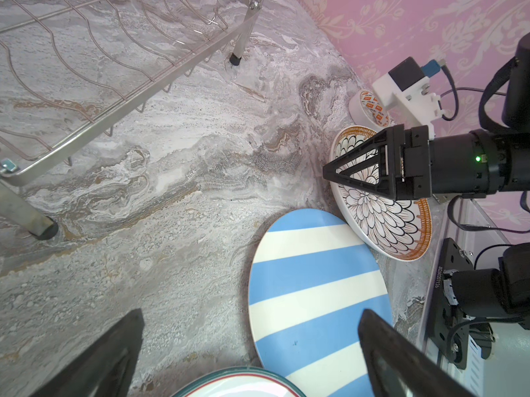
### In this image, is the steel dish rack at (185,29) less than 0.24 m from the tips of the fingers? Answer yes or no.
No

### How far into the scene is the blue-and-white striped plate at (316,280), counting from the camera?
Approximately 0.266 m

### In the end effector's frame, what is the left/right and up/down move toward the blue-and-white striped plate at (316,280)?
Right: 0.080 m, down: 0.117 m

